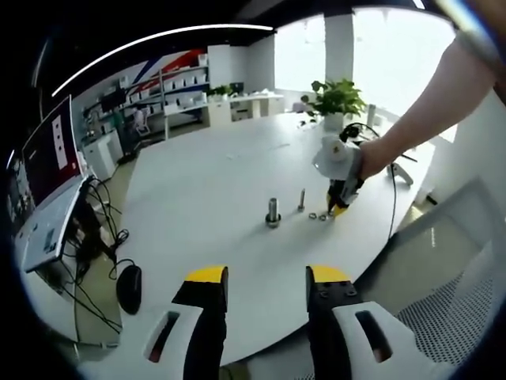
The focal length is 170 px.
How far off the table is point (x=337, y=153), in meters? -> 0.184
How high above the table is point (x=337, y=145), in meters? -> 0.196
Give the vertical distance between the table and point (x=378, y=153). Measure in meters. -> 0.189
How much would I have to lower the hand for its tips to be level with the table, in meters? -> 0.173
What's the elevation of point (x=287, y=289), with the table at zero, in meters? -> 0.000
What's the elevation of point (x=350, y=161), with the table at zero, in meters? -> 0.169
